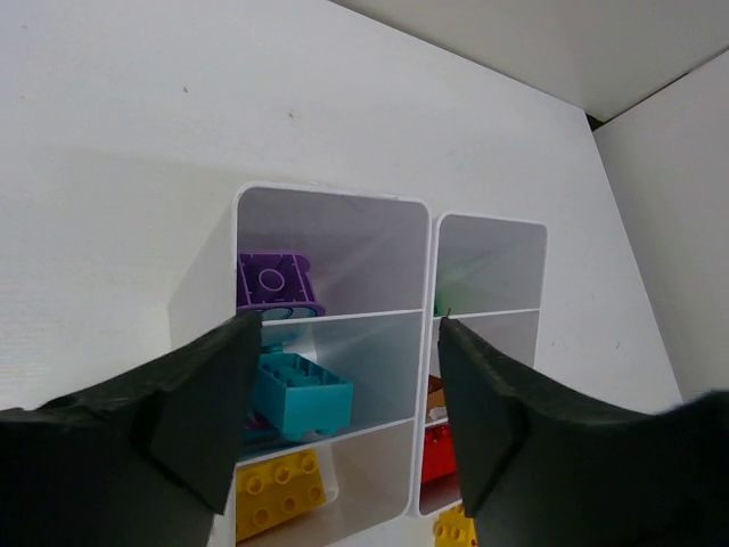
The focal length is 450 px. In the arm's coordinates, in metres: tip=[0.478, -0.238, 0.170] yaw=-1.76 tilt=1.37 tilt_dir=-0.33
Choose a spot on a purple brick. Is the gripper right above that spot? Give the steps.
Purple brick: at (271, 282)
Where the gripper would land: (265, 368)
Offset right in the image ~ 0.002 m
Offset up in the image ~ 0.046 m
Image right, in the arm's axes = (cos(yaw), sin(yaw)) = (cos(-1.76), sin(-1.76)) = (-0.188, -0.982)
Image up, in the arm's axes = (-sin(yaw), cos(yaw)) = (0.982, -0.188)
Move = offset right * image right + offset up * image up = 0.002 * (-0.188, -0.982) + 0.046 * (0.982, -0.188) = (0.045, -0.011) m
Target = tip + move = (0.478, -0.238) + (0.045, -0.011) = (0.523, -0.249) m
Distance to move = sqrt(0.045**2 + (-0.011)**2) = 0.046 m
Lined up (within 0.02 m)? 0.046 >= 0.02, so no
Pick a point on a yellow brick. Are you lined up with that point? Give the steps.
Yellow brick: at (279, 490)
Where the gripper would land: (265, 368)
Offset right in the image ~ 0.037 m
Offset up in the image ~ -0.050 m
Image right, in the arm's axes = (cos(yaw), sin(yaw)) = (cos(-1.76), sin(-1.76)) = (-0.188, -0.982)
Image up, in the arm's axes = (-sin(yaw), cos(yaw)) = (0.982, -0.188)
Move = offset right * image right + offset up * image up = 0.037 * (-0.188, -0.982) + (-0.050) * (0.982, -0.188) = (-0.056, -0.027) m
Target = tip + move = (0.478, -0.238) + (-0.056, -0.027) = (0.422, -0.265) m
Distance to move = sqrt((-0.056)**2 + (-0.027)**2) = 0.062 m
Lined up (within 0.02 m)? 0.062 >= 0.02, so no
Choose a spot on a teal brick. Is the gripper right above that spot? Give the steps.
Teal brick: at (302, 394)
Where the gripper would land: (265, 368)
Offset right in the image ~ 0.011 m
Offset up in the image ~ -0.013 m
Image right, in the arm's axes = (cos(yaw), sin(yaw)) = (cos(-1.76), sin(-1.76)) = (-0.188, -0.982)
Image up, in the arm's axes = (-sin(yaw), cos(yaw)) = (0.982, -0.188)
Move = offset right * image right + offset up * image up = 0.011 * (-0.188, -0.982) + (-0.013) * (0.982, -0.188) = (-0.015, -0.008) m
Target = tip + move = (0.478, -0.238) + (-0.015, -0.008) = (0.463, -0.246) m
Distance to move = sqrt((-0.015)**2 + (-0.008)**2) = 0.017 m
Lined up (within 0.02 m)? 0.017 < 0.02, so yes
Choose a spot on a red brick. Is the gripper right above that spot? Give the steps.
Red brick: at (437, 456)
Where the gripper would land: (265, 368)
Offset right in the image ~ 0.121 m
Offset up in the image ~ -0.031 m
Image right, in the arm's axes = (cos(yaw), sin(yaw)) = (cos(-1.76), sin(-1.76)) = (-0.188, -0.982)
Image up, in the arm's axes = (-sin(yaw), cos(yaw)) = (0.982, -0.188)
Move = offset right * image right + offset up * image up = 0.121 * (-0.188, -0.982) + (-0.031) * (0.982, -0.188) = (-0.053, -0.113) m
Target = tip + move = (0.478, -0.238) + (-0.053, -0.113) = (0.425, -0.351) m
Distance to move = sqrt((-0.053)**2 + (-0.113)**2) = 0.125 m
Lined up (within 0.02 m)? 0.125 >= 0.02, so no
